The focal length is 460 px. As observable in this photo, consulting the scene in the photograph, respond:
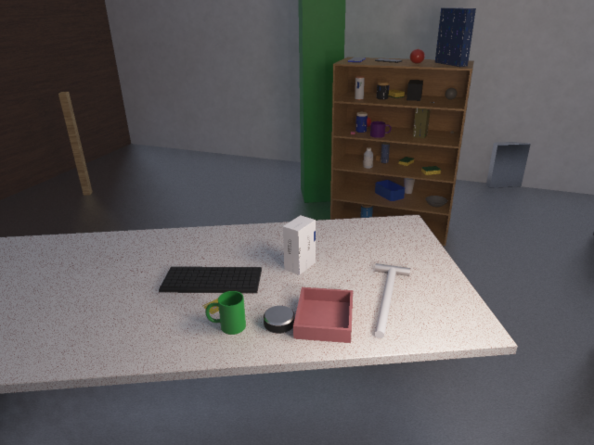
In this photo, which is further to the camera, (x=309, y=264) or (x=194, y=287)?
(x=309, y=264)

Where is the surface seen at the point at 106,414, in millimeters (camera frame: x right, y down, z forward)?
(-743, 750, 1780)

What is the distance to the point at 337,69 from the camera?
2.73m

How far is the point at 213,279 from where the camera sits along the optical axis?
1425 millimetres

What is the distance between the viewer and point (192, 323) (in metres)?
1.26

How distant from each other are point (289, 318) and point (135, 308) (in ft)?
1.52

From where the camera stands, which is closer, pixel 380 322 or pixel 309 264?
pixel 380 322

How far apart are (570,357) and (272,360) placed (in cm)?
156.6

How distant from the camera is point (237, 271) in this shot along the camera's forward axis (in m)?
1.47

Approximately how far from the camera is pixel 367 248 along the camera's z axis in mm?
1612

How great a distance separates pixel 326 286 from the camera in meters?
1.41

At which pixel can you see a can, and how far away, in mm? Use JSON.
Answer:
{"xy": [278, 319], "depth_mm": 1218}

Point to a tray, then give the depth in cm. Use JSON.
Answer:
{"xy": [324, 313], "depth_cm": 128.6}

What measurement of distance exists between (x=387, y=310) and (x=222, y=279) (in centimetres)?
51.3

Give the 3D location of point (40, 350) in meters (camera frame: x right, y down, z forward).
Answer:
(-0.660, 0.330, 1.175)

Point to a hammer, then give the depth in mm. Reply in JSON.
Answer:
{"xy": [387, 294], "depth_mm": 1326}

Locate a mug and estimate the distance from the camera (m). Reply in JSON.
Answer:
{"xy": [229, 314], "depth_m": 1.188}

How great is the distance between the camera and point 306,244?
1.46 meters

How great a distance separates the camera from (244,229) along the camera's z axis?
176.0 cm

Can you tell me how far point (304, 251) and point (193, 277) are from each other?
0.36 meters

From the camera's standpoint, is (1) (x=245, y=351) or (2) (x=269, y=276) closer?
(1) (x=245, y=351)
